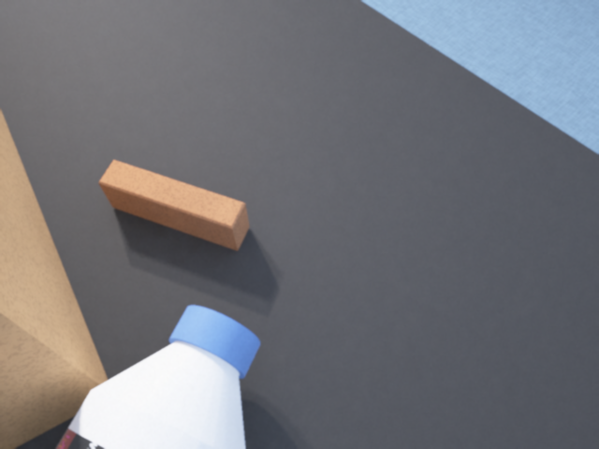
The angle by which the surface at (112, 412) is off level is 21 degrees.
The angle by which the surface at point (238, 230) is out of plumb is 0 degrees.
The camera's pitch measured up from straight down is 29 degrees.
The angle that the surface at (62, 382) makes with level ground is 90 degrees.
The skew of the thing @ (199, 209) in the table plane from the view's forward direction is 68 degrees.
